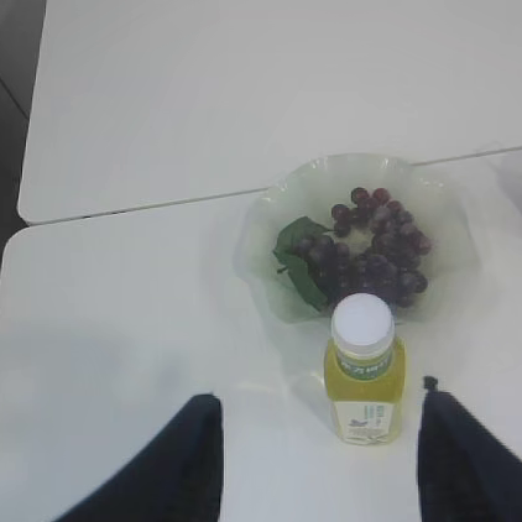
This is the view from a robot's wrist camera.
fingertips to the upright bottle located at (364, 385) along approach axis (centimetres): 28
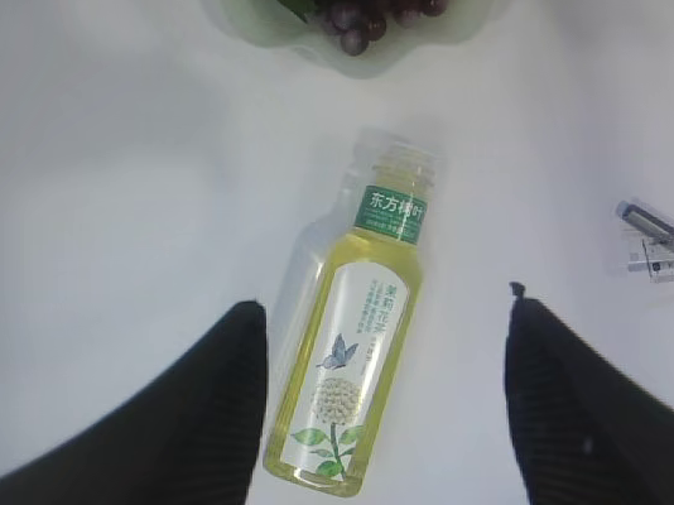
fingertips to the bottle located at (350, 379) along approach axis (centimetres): 18
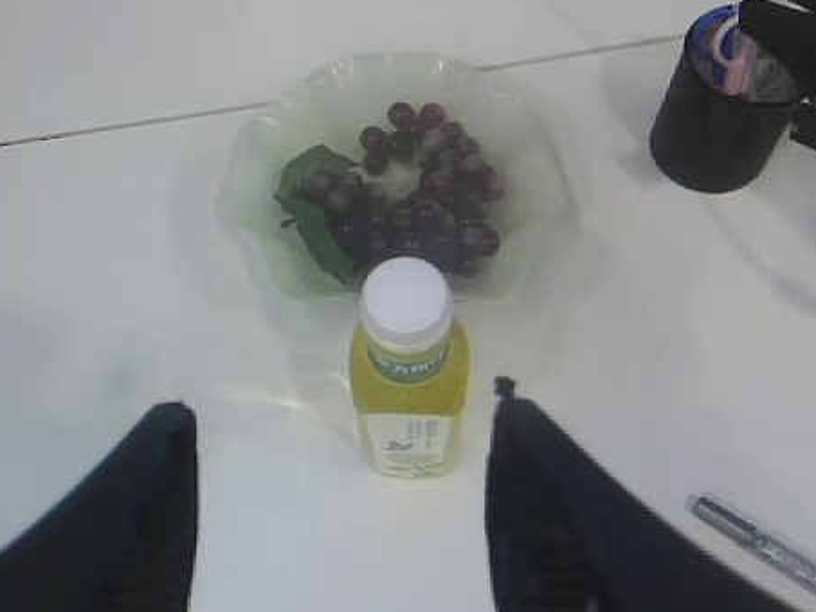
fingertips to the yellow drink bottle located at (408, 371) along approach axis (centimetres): 26
